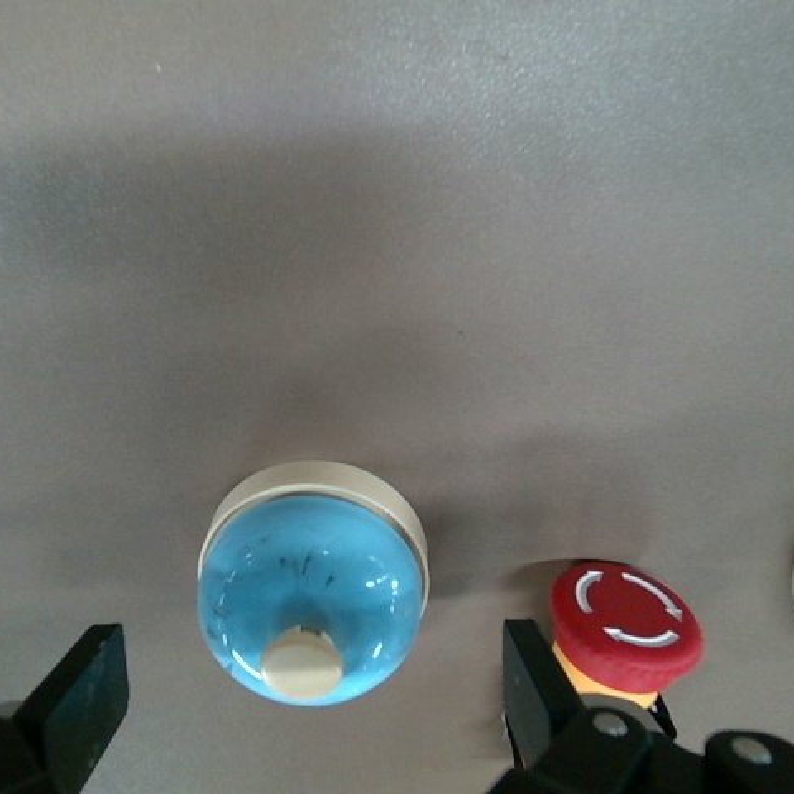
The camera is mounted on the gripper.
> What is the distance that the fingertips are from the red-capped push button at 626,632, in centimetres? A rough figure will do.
8 centimetres
